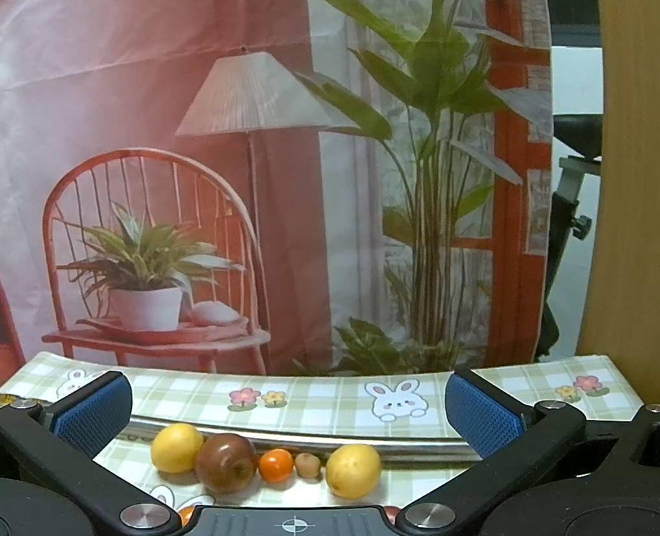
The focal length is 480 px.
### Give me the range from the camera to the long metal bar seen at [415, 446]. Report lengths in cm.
48.4

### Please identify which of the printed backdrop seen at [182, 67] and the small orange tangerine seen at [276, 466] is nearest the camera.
small orange tangerine

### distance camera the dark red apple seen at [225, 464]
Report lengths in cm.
44.5

